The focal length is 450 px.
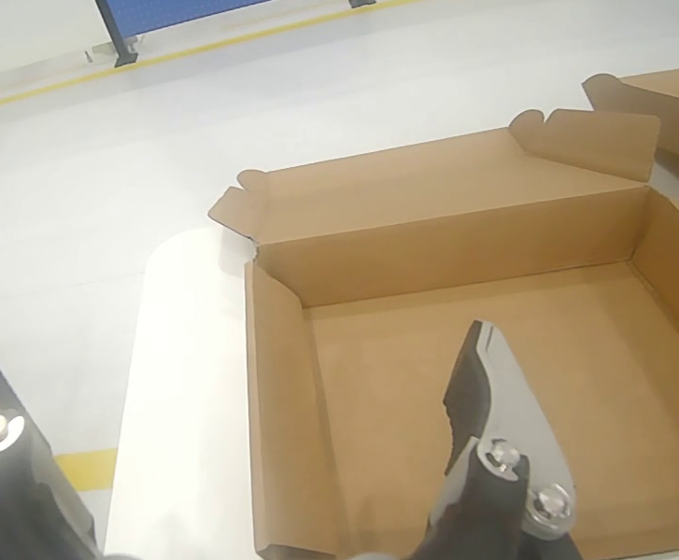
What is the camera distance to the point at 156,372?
0.366 m

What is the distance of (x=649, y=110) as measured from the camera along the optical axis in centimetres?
47.3

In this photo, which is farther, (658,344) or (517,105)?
(517,105)

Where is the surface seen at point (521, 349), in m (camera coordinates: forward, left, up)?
(0.366, -0.137, -0.053)

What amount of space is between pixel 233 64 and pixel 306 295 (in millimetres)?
2506

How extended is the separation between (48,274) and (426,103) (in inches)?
66.52

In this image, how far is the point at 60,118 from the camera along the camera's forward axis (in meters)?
2.377

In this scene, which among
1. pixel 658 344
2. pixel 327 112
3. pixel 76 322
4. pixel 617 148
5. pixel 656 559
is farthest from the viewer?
pixel 327 112

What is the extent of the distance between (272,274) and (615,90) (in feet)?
1.369

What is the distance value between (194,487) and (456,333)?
235mm

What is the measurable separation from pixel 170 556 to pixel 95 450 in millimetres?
1015

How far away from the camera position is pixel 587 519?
0.283 m

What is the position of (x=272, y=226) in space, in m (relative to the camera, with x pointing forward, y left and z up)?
(0.427, 0.064, 0.051)

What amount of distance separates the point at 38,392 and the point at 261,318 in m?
1.265

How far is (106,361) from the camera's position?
4.147 ft

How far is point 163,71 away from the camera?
8.505ft

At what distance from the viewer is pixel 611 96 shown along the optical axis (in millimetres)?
528

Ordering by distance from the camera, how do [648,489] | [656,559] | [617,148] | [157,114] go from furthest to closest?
1. [157,114]
2. [617,148]
3. [648,489]
4. [656,559]

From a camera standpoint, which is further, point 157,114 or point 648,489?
point 157,114

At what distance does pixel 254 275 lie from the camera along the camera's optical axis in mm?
343

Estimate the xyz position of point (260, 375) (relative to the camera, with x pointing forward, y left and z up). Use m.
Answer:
(0.282, 0.050, -0.061)

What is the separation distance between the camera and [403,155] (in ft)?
1.966

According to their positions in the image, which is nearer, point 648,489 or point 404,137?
point 648,489
